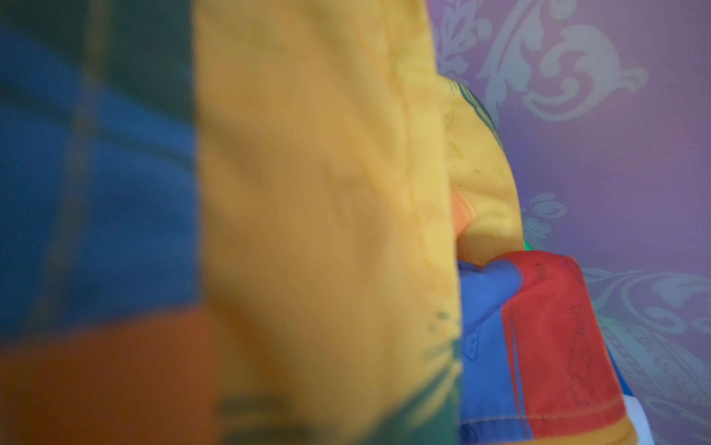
What's the range from the camera to the spot at (486, 100) in inches?
Answer: 6.8
What's the range from the camera to the spot at (639, 97) in inches?
Answer: 4.6
What's the range from the camera to the spot at (333, 421) in inches?
Answer: 2.4
